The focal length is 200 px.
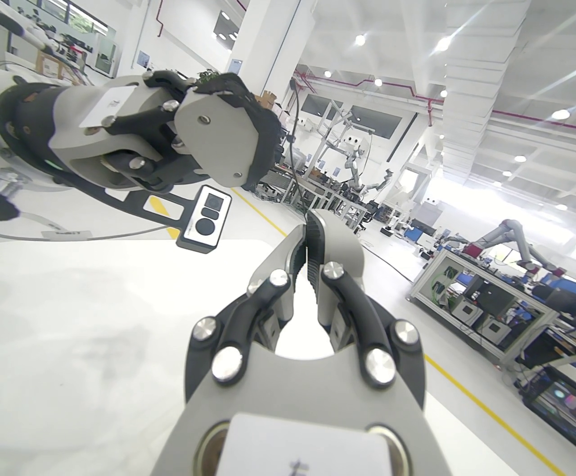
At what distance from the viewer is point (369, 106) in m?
6.400

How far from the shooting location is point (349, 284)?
82 millimetres

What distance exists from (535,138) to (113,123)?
6447 mm

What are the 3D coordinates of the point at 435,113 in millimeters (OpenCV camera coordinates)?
(3332, -2788, 5118)

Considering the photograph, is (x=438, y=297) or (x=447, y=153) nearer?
(x=438, y=297)

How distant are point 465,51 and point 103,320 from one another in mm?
5135

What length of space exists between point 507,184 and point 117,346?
7535 millimetres

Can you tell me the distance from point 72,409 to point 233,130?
0.320 m

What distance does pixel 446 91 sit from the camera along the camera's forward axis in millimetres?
4052

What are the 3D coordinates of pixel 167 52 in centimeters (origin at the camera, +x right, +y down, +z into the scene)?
(-376.9, -466.5, 549.6)

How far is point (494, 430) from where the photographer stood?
1414 mm

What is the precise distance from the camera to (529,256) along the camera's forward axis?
8.569 ft

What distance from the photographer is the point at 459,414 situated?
1.403 m

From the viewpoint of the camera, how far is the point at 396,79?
506.4 centimetres

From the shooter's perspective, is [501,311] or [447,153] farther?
[447,153]

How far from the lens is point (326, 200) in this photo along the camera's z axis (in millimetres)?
4405

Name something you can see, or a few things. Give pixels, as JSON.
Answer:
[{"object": "strap", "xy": [292, 157]}]

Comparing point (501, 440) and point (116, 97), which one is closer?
point (116, 97)
